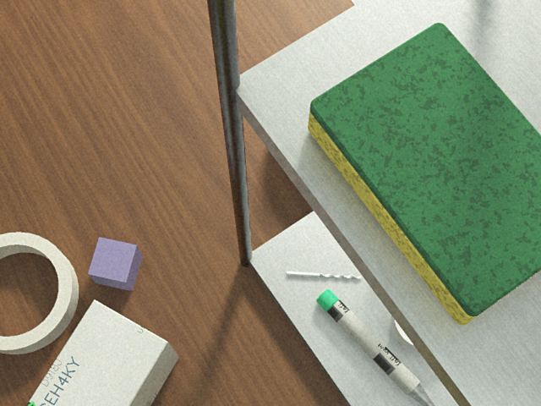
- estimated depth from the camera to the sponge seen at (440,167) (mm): 319
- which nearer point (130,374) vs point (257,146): point (130,374)
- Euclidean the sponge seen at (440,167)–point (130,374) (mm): 321
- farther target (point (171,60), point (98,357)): point (171,60)
